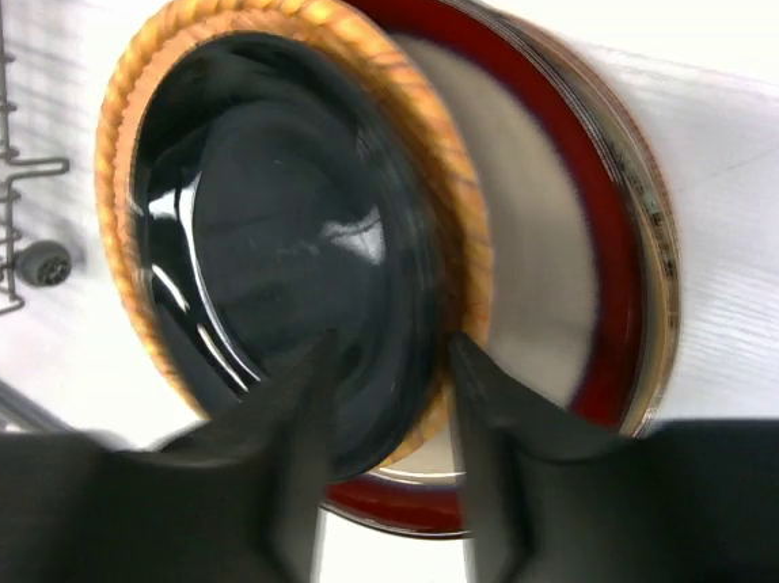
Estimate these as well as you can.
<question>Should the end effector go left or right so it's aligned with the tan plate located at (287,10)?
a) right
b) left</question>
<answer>b</answer>
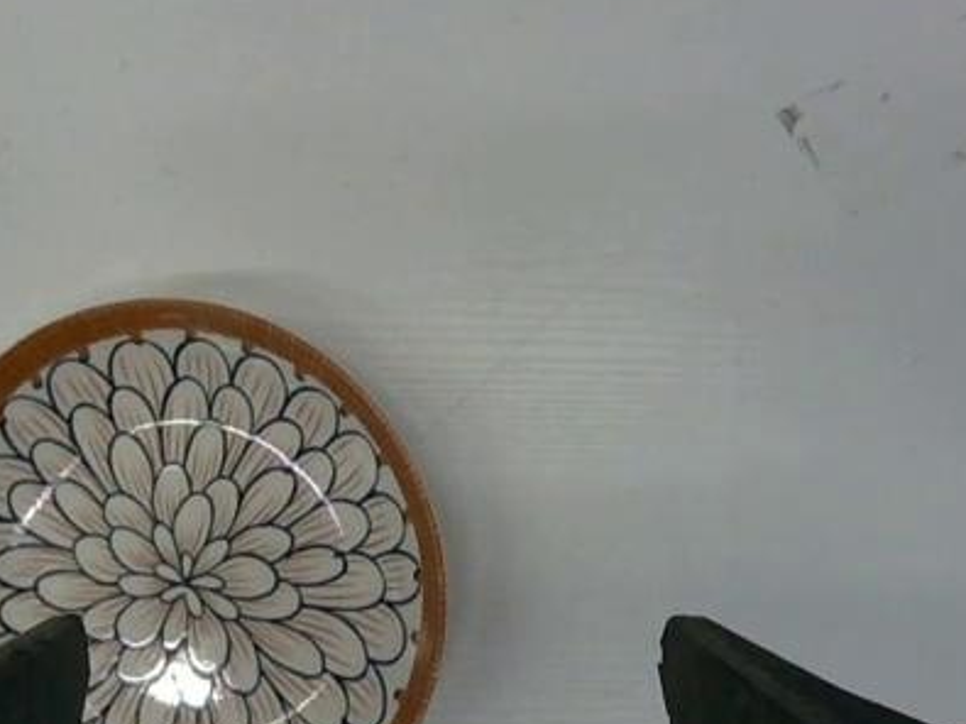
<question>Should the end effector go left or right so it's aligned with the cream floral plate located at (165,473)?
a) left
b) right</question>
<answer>a</answer>
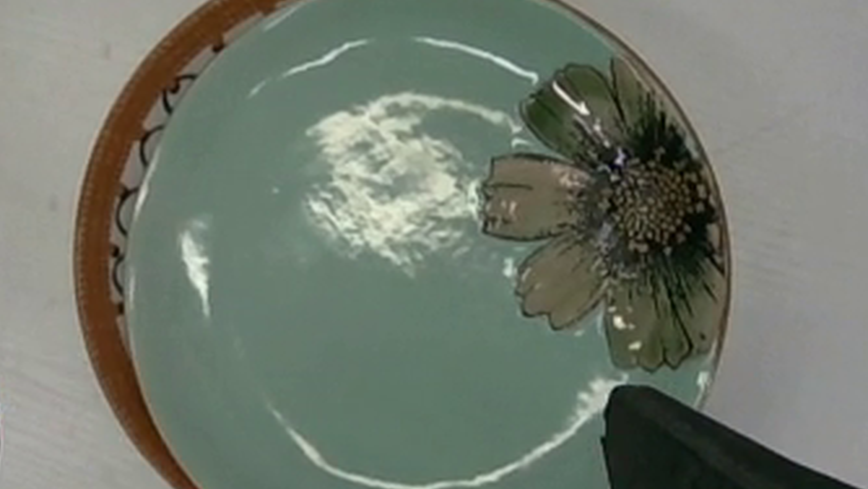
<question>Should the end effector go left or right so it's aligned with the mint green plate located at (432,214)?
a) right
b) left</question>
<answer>a</answer>
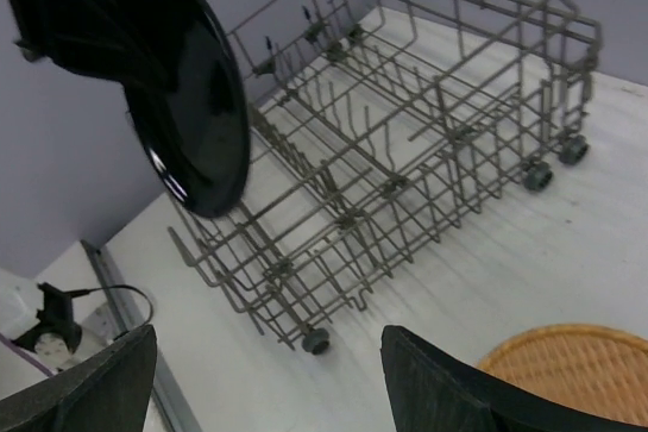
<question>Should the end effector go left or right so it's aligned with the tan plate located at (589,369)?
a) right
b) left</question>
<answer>a</answer>
